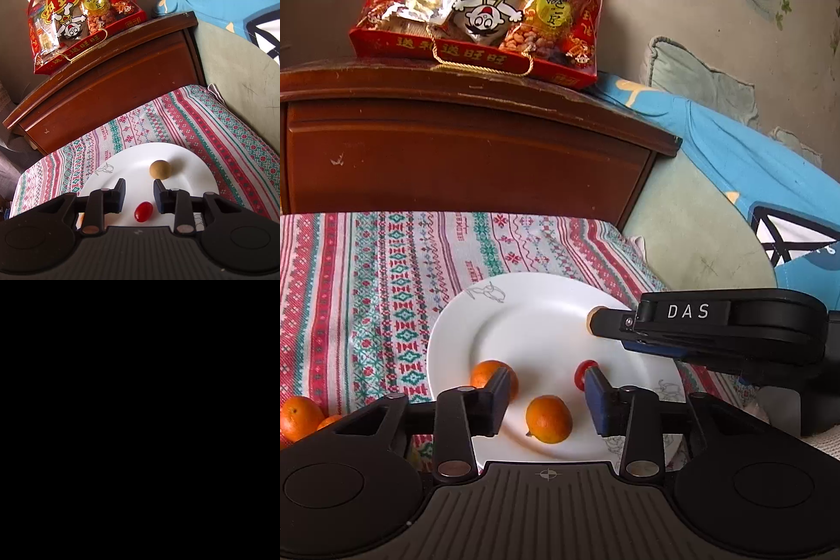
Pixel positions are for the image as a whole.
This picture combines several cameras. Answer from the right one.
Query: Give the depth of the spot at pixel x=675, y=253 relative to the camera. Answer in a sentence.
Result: By my estimate, the spot at pixel x=675, y=253 is 0.395 metres from the camera.
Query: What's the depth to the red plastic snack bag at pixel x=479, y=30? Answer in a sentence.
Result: Looking through the camera, the red plastic snack bag at pixel x=479, y=30 is about 0.356 metres away.
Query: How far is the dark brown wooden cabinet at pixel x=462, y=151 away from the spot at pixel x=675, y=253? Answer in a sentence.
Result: The distance separating the dark brown wooden cabinet at pixel x=462, y=151 and the spot at pixel x=675, y=253 is roughly 0.282 metres.
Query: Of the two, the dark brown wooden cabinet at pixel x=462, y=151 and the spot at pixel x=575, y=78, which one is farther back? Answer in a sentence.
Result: Of the dark brown wooden cabinet at pixel x=462, y=151 and the spot at pixel x=575, y=78, the camera is farther from the spot at pixel x=575, y=78.
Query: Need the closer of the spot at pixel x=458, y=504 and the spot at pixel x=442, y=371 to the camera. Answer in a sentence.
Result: From the camera's viewpoint, the closer of the spot at pixel x=458, y=504 and the spot at pixel x=442, y=371 is the spot at pixel x=458, y=504.
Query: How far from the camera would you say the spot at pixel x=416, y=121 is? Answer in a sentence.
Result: The z-distance from the camera to the spot at pixel x=416, y=121 is 0.259 metres.
